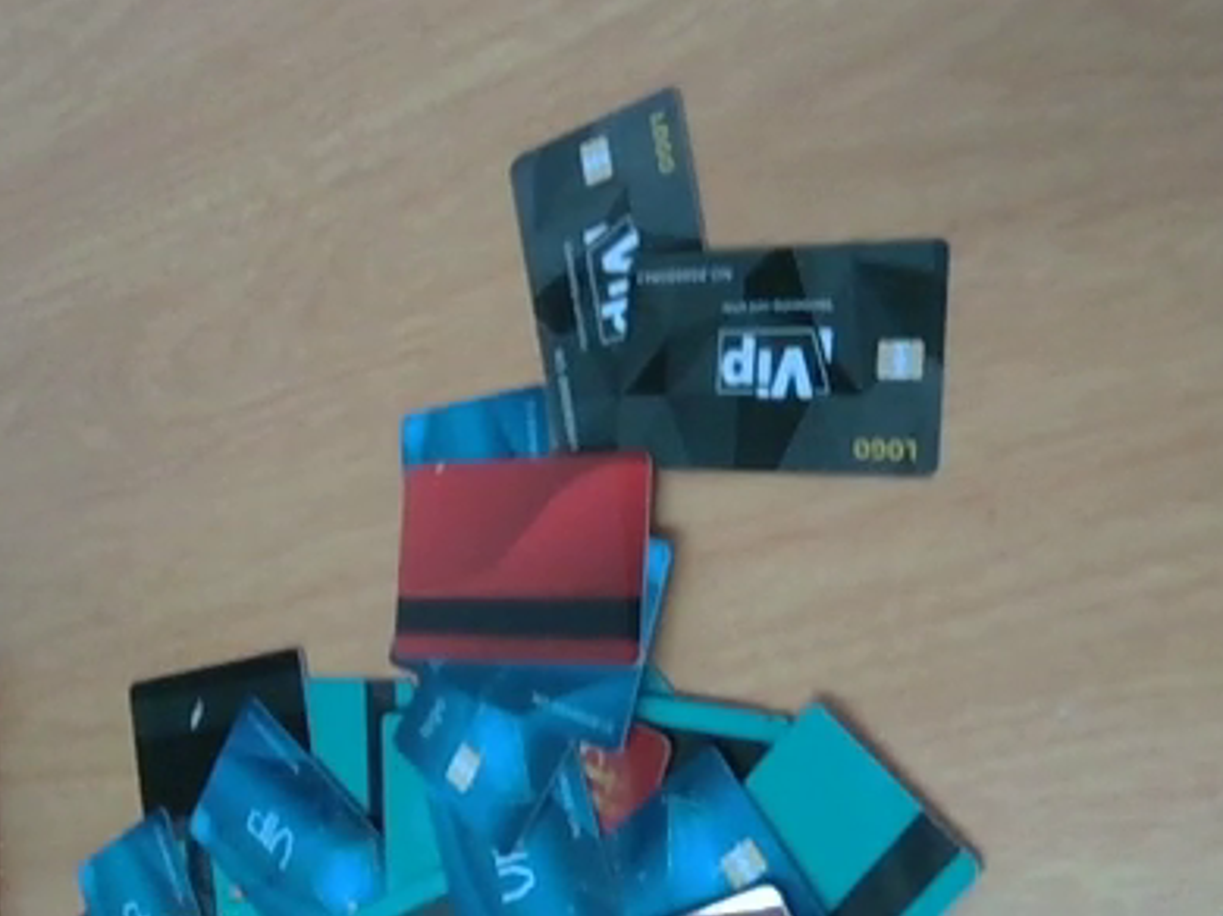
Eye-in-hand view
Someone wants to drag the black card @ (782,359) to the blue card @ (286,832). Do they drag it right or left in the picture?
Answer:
Left
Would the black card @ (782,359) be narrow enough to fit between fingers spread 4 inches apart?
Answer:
Yes
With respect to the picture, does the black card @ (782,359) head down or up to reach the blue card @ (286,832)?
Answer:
Down
